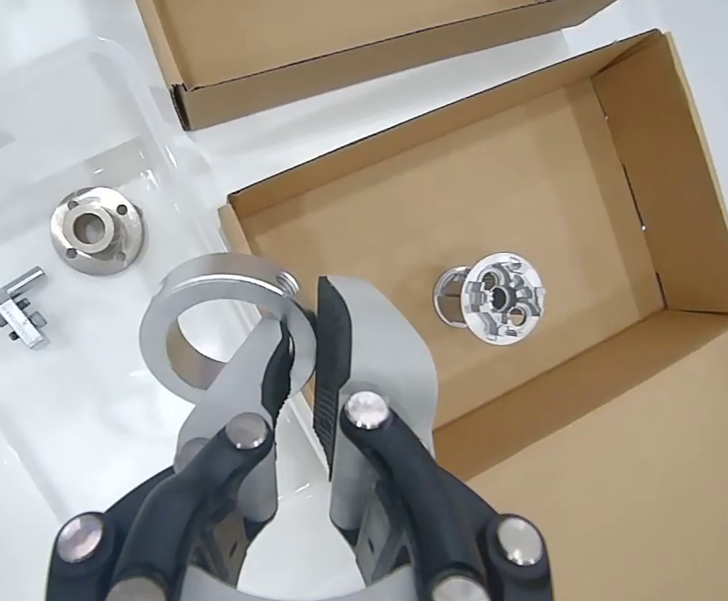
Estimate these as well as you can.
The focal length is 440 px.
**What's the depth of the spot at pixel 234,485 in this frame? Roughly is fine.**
~8 centimetres

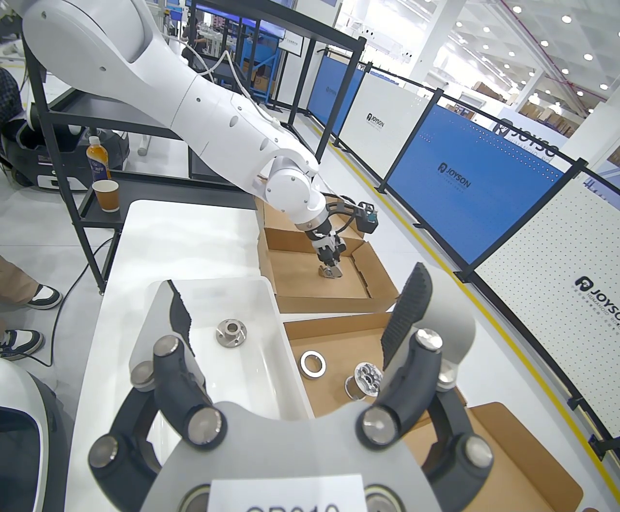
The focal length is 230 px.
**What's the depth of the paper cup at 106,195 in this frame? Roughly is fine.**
~62 centimetres

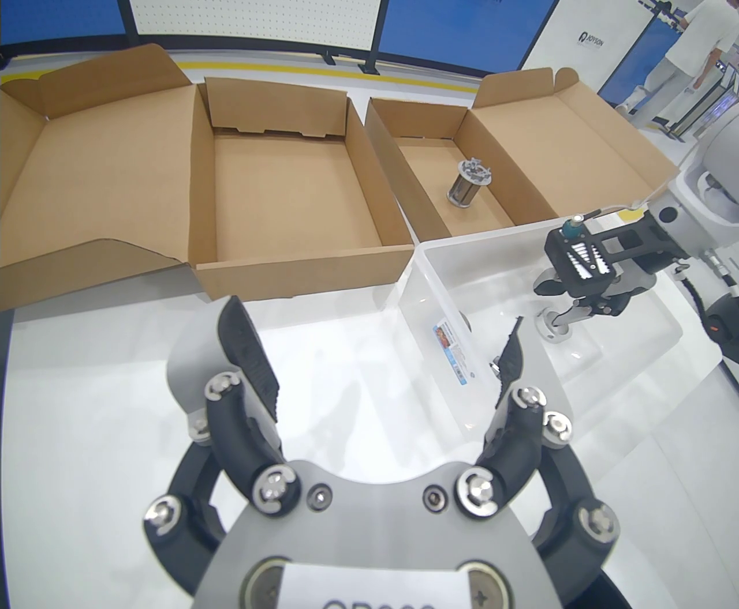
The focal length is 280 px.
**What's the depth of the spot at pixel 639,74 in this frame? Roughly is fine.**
~171 centimetres

